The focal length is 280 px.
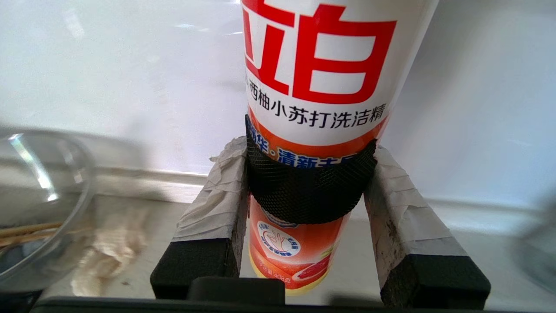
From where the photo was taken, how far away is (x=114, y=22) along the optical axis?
0.23 meters

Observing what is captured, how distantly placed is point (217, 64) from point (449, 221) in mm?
315

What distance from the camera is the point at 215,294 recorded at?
0.206 ft

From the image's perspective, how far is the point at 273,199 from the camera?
0.11 metres

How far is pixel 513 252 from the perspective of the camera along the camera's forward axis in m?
0.31

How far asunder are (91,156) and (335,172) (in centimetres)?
33.4

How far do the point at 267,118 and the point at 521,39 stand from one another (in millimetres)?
230

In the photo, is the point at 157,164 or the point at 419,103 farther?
the point at 157,164

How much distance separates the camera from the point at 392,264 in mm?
91

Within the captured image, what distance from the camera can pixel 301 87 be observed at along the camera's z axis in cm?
7.8

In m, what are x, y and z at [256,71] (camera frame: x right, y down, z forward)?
(-0.007, -0.026, 0.083)

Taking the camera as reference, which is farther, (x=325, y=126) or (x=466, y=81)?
(x=466, y=81)

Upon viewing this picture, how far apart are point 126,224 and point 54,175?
110 mm

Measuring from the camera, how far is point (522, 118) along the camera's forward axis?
25.5 cm

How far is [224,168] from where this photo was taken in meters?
0.11

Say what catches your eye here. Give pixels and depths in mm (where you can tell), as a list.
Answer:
- tilted dish-soap bottle [321,65]: 73 mm
- glass bowl [39,204]

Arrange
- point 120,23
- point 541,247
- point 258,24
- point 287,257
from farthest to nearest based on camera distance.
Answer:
point 541,247 → point 120,23 → point 287,257 → point 258,24

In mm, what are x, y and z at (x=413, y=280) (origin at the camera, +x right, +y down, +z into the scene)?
(37, 33, 76)
